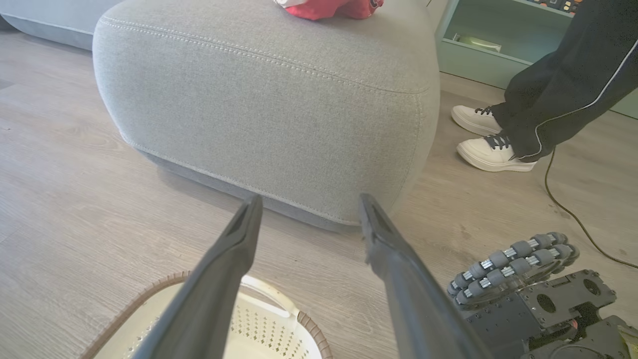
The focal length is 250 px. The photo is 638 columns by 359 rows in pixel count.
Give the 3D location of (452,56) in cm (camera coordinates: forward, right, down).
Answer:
(135.5, 76.1, -65.2)

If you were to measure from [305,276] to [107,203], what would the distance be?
1.415ft

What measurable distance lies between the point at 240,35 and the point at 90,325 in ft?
1.537

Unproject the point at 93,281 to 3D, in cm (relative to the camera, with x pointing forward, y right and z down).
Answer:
(38.5, -36.6, 18.0)

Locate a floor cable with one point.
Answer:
(572,215)

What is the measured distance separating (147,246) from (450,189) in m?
0.745

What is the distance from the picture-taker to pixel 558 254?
0.319m

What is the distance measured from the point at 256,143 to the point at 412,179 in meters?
0.239

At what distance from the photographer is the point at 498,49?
130.9 cm

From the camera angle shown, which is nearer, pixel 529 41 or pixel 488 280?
pixel 488 280

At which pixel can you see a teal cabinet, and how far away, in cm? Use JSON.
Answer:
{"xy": [498, 35], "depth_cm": 129.5}

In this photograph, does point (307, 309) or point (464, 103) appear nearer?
point (307, 309)

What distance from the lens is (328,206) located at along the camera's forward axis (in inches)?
15.49

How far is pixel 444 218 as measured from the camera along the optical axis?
0.612 metres

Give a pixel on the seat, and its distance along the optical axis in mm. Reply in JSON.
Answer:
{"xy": [274, 100], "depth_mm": 314}

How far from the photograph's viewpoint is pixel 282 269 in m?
0.451

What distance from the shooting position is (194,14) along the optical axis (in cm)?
33.4

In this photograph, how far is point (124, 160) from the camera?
586 mm

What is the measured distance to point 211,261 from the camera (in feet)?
0.237

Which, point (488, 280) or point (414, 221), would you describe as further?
point (414, 221)
